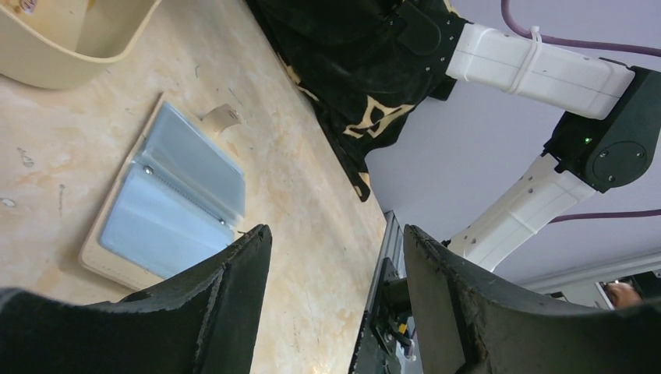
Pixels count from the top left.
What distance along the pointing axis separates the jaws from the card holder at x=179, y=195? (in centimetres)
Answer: Looks like 7.0 centimetres.
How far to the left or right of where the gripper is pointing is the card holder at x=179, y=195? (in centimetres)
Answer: 11.3 centimetres left or so.
